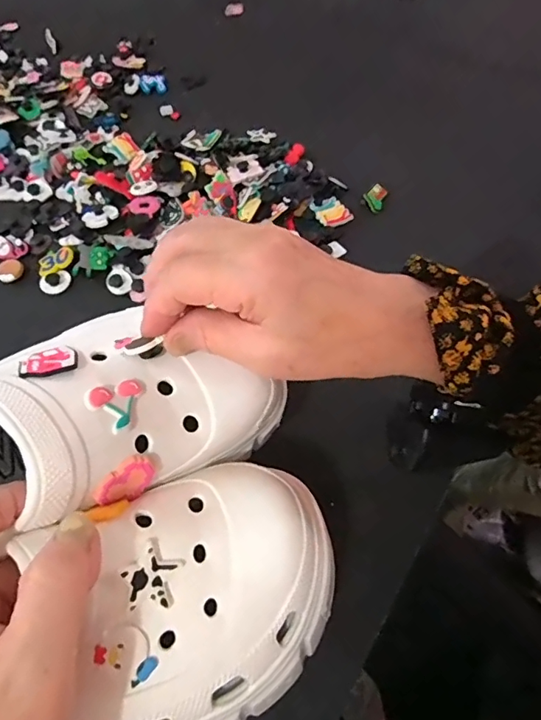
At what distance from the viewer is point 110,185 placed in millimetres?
434

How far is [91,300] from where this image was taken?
15.39 inches

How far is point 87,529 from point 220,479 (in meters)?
0.066

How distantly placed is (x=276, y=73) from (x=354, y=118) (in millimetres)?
149

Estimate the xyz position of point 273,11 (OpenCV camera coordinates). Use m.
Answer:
(0.004, -0.524, 0.747)

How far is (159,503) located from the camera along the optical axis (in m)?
0.227

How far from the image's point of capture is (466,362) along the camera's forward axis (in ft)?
0.751

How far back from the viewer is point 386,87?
2.324 ft

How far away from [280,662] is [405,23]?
0.765 metres

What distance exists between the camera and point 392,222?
0.454m

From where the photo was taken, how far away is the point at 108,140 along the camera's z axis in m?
0.493

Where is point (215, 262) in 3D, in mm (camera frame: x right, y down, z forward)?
(-23, -41, 209)

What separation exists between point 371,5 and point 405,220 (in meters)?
0.434

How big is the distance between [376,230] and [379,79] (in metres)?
0.386

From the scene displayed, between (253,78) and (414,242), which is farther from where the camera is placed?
(253,78)

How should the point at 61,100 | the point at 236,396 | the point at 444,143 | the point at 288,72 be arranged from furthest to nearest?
the point at 288,72, the point at 444,143, the point at 61,100, the point at 236,396

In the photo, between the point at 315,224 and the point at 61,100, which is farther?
the point at 61,100

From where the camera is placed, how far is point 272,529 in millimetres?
226

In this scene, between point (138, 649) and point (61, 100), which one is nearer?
point (138, 649)

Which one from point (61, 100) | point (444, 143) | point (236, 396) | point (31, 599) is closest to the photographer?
point (31, 599)

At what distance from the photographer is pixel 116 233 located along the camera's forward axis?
41.8cm

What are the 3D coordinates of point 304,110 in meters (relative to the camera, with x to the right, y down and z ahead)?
(0.054, -0.401, 0.796)

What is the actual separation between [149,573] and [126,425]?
64 millimetres
